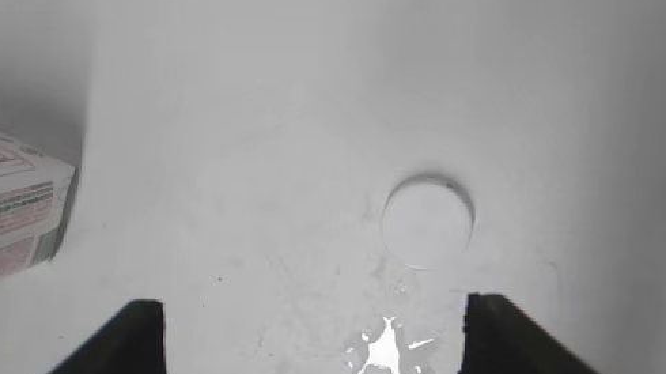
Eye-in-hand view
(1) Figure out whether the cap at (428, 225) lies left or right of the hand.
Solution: Right
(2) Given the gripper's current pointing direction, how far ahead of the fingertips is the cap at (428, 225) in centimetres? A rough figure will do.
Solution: 16 cm
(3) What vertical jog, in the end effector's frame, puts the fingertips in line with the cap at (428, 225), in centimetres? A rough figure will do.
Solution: Down 6 cm
